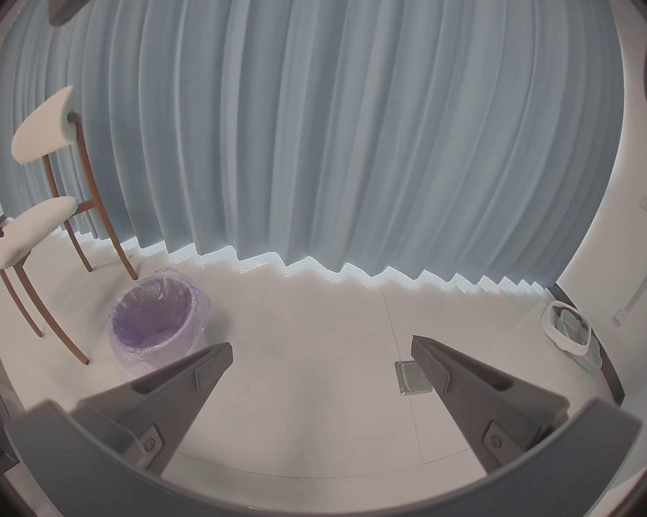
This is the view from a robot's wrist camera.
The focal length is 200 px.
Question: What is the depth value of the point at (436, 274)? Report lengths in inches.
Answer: 38.6 in

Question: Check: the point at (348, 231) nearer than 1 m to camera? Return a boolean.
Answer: True

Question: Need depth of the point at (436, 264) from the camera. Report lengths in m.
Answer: 0.945 m

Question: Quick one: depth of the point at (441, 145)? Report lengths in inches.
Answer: 23.3 in

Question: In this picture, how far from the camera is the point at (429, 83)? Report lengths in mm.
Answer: 462 mm

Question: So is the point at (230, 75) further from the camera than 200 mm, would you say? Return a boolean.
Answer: True

